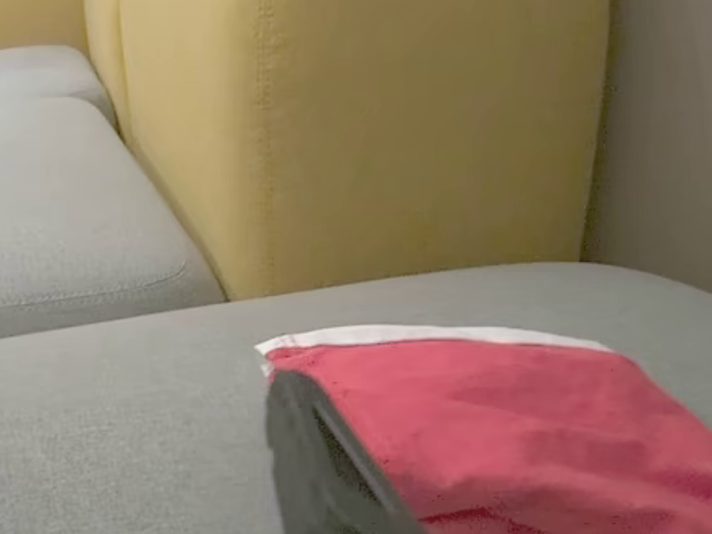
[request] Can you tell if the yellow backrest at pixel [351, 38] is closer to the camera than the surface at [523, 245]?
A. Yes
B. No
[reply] A.
